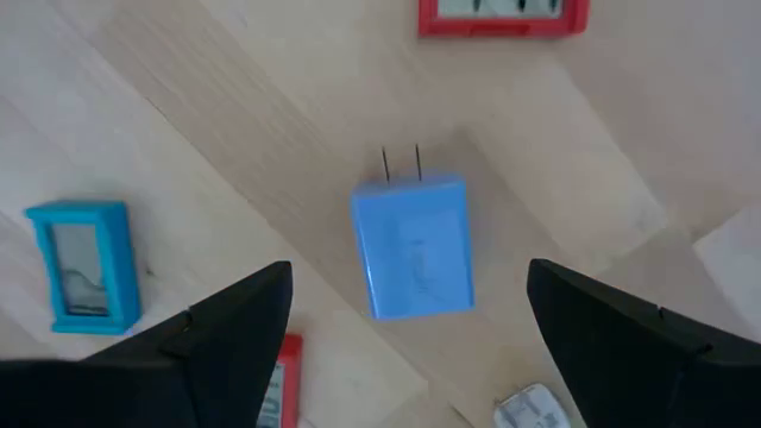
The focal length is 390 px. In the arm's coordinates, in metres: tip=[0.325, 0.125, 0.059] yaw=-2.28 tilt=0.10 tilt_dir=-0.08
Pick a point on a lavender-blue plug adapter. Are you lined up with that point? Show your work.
Lavender-blue plug adapter: at (413, 249)
Spot straight below the gripper: (413, 230)
Error right in the picture ≈ 0.000 m
Error up in the picture ≈ -0.008 m
Picture right, in the arm's axes = (cos(yaw), sin(yaw)) = (cos(-2.28), sin(-2.28)) = (-0.651, -0.759)
Picture up, in the arm's axes = (-sin(yaw), cos(yaw)) = (0.759, -0.651)
Move = error right × picture right + error up × picture up = 0.000 × (-0.651, -0.759) + (-0.008) × (0.759, -0.651) = (-0.006, 0.005) m
Target = tip + move = (0.325, 0.125) + (-0.006, 0.005) = (0.319, 0.130) m
Length of the move = √((-0.006)² + 0.005²) = 0.008 m
Lined up (within 0.02 m)? 0.008 < 0.02, so yes
